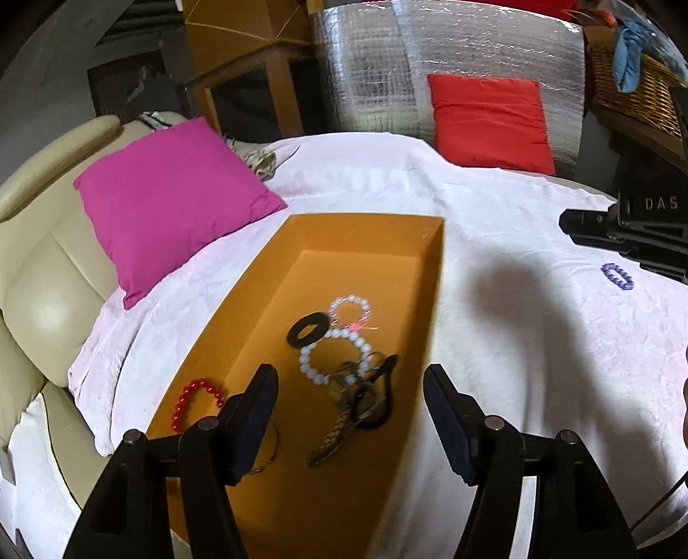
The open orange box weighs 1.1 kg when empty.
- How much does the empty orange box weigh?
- The empty orange box weighs 1.1 kg.
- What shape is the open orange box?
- rectangular
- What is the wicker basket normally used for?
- holding or storing things
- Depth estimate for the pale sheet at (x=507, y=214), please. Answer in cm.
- 40.5 cm
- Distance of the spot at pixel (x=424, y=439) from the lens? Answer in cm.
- 18.5 cm
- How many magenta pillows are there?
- one magenta pillow
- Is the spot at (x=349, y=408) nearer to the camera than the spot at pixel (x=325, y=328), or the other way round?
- the spot at (x=349, y=408)
